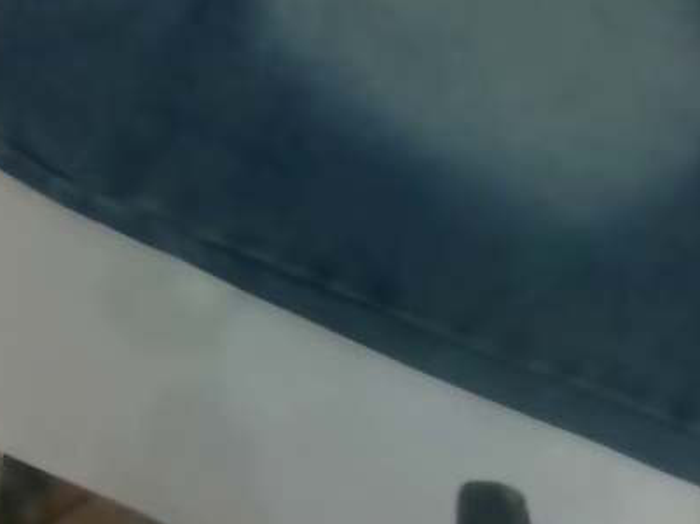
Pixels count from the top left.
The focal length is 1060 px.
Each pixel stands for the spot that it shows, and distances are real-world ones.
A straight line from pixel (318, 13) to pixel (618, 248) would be 13.6 centimeters long.
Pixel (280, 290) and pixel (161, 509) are 8.7 centimeters apart.
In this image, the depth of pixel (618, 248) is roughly 32.7 centimeters.
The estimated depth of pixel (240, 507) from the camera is 36.3 centimeters.
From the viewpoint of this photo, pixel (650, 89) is 33.0 centimeters away.
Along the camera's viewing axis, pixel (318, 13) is 37.7 centimeters out.
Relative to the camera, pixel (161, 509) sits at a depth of 37.4 centimeters.
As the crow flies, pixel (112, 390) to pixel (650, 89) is 21.3 centimeters.
